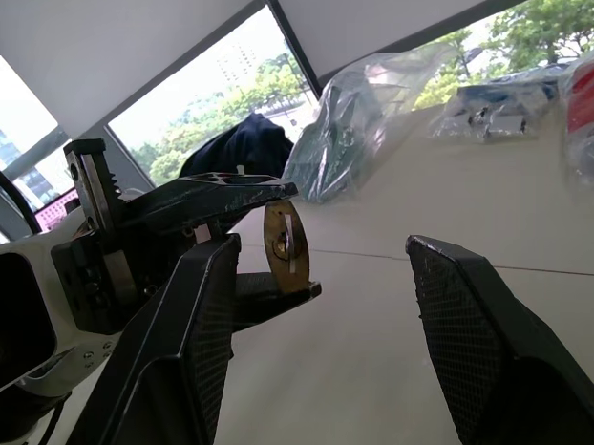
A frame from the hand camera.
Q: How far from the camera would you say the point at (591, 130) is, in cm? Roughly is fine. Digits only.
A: 29
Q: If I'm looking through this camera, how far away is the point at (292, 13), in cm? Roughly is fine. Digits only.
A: 80
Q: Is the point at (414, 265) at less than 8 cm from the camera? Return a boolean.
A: False
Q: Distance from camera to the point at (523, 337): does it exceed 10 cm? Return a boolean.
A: False
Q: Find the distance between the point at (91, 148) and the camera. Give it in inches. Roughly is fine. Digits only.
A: 5
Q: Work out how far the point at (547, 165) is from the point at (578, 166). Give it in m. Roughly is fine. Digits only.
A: 0.05
